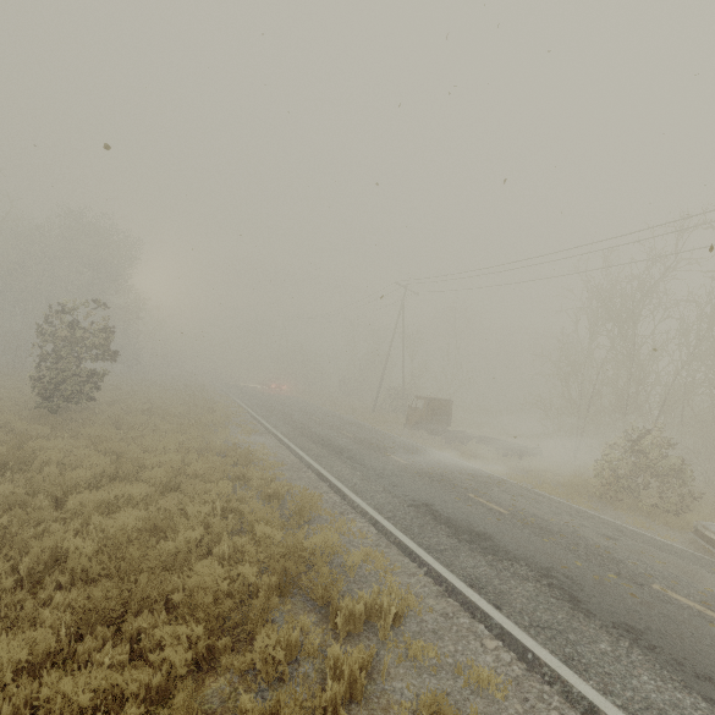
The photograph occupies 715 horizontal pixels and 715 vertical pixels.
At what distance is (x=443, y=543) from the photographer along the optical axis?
26.3 ft

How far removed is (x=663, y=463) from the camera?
12829 millimetres

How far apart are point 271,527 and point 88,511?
3405 millimetres

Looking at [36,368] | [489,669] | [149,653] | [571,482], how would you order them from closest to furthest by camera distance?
[149,653], [489,669], [571,482], [36,368]

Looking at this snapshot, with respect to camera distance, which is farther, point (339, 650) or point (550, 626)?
point (550, 626)

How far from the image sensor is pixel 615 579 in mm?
7160

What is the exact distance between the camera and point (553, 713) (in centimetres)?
428

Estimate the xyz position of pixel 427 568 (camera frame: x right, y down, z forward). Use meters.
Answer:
(1.25, 3.83, 7.05)

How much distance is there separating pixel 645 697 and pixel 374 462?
33.5ft

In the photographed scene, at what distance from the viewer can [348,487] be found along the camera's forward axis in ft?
36.7

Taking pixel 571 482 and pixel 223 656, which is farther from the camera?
pixel 571 482

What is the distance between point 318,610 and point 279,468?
24.6ft

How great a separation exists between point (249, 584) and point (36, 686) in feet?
8.95

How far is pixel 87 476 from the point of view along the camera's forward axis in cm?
892

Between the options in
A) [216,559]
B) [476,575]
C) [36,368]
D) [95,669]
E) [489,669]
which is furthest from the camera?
[36,368]

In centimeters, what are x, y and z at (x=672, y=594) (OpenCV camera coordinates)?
(552, 418, 685)

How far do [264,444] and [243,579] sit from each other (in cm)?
1074

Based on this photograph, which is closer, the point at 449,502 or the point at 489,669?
the point at 489,669

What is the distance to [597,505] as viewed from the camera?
1345 cm

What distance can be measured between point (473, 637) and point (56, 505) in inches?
328

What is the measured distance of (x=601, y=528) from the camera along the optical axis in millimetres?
10190

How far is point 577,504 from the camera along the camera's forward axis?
513 inches
